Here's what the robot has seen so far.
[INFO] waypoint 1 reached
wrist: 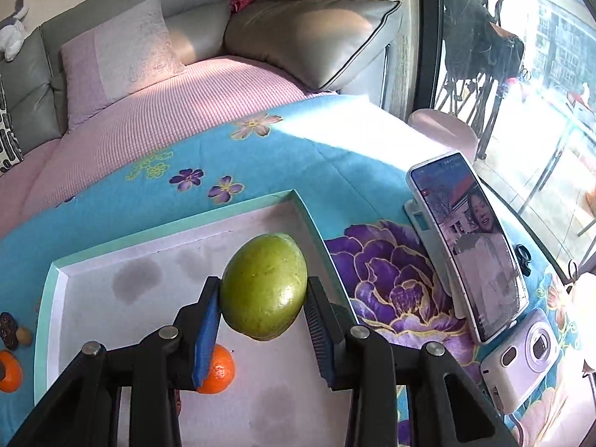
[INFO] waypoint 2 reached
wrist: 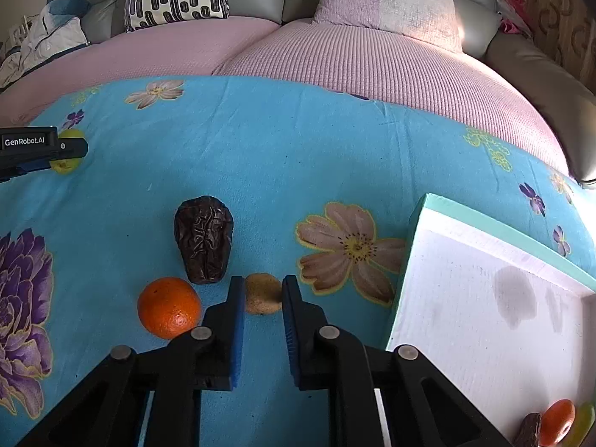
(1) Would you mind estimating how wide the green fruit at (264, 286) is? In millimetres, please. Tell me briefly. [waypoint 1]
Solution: Around 38 mm, I'd say.
